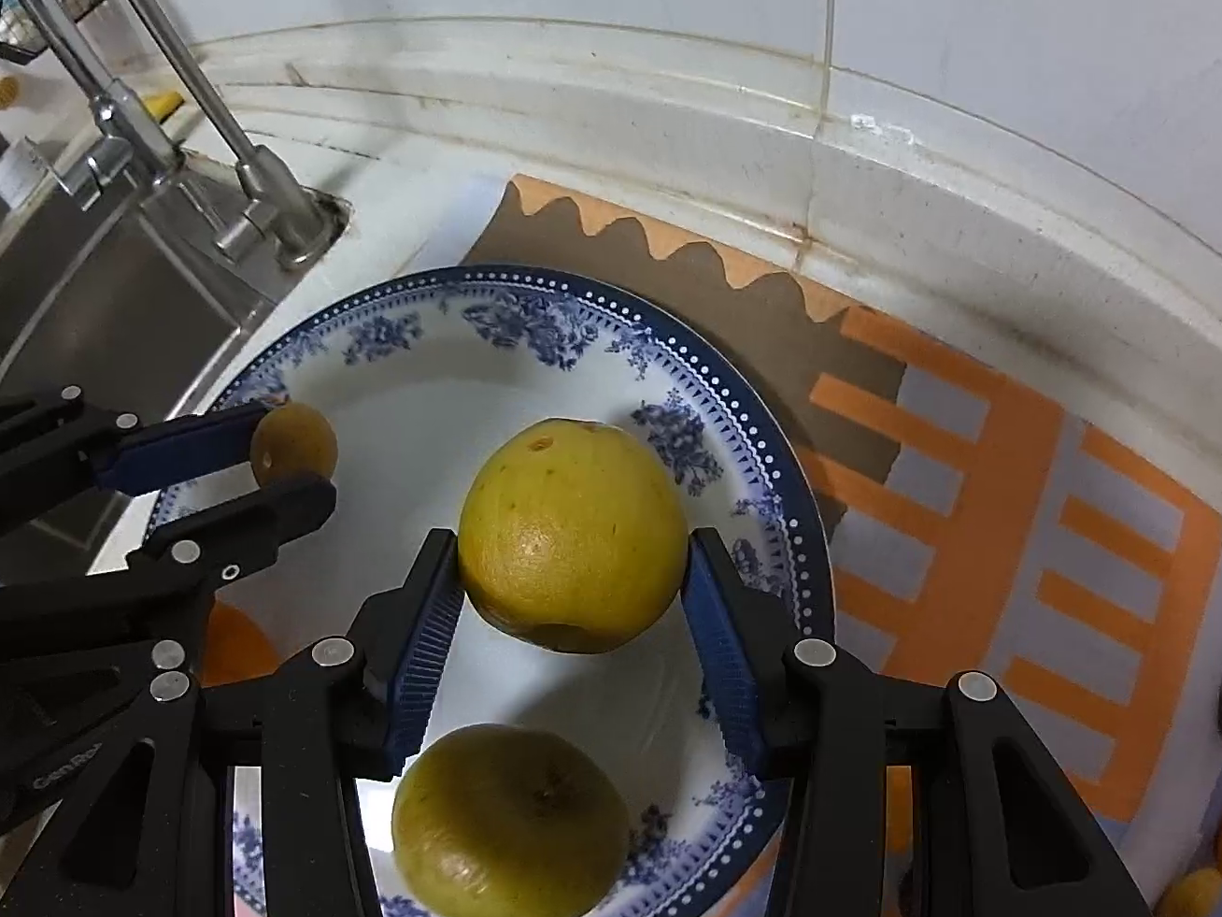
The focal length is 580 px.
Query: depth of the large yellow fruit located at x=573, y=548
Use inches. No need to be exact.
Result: I'd say 4in.
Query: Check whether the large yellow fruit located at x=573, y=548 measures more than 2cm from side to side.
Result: Yes.
